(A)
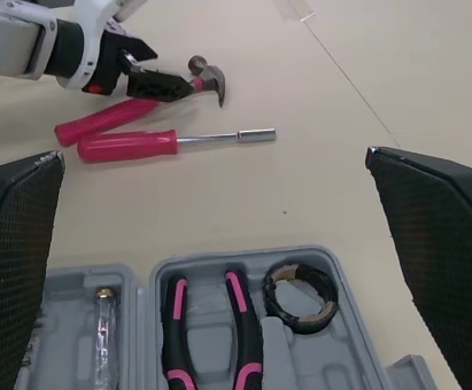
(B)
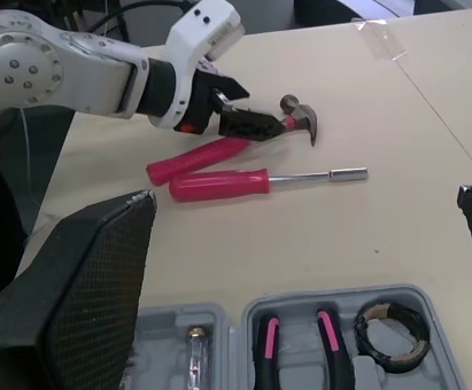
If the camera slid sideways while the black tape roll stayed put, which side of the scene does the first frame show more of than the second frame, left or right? right
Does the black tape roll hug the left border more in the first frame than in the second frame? yes
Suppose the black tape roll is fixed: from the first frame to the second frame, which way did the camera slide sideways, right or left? left
